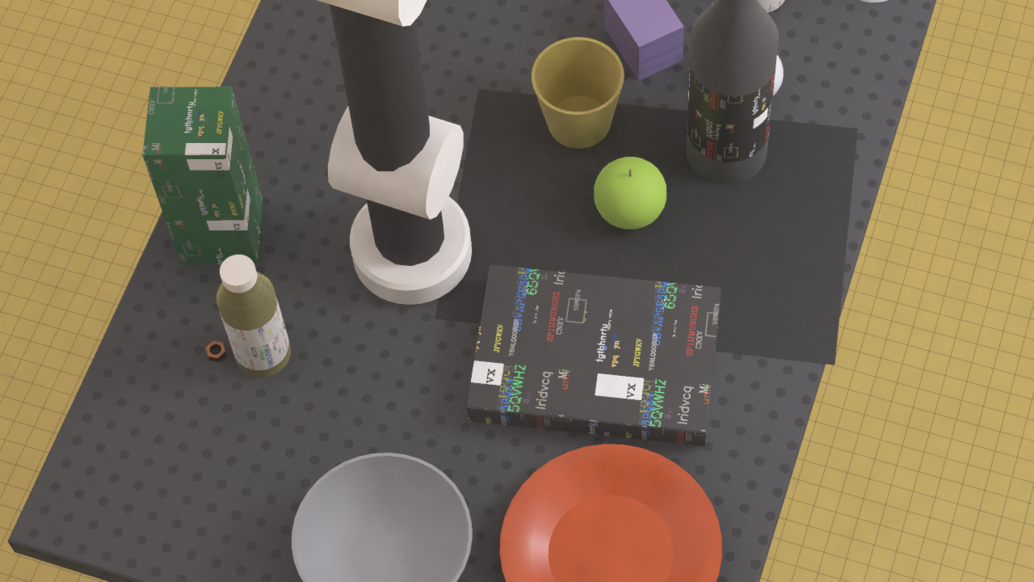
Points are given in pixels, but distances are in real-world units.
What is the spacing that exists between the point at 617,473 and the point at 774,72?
0.378m

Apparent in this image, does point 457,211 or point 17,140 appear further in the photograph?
point 17,140

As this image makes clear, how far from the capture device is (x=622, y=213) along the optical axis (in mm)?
2073

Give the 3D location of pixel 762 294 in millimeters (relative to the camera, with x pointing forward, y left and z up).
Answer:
(2078, -223, -3)

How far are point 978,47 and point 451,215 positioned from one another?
1455 millimetres

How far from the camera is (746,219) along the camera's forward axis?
211.6 cm

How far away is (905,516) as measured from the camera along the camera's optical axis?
117.26 inches

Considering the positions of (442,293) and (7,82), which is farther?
(7,82)

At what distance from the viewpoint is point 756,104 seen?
2024 mm

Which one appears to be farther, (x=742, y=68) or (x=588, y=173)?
(x=588, y=173)

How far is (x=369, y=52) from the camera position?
177.3 cm

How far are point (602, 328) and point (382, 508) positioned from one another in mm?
252

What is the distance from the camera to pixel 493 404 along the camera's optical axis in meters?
2.006

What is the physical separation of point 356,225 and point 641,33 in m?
0.326

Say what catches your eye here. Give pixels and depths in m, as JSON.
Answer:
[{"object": "block", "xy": [645, 34], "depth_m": 2.149}, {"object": "bottle", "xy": [252, 318], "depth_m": 1.964}]

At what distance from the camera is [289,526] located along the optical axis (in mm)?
1990

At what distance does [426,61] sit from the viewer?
87.16 inches

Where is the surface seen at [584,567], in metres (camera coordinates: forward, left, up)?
(1.956, -0.058, -0.236)
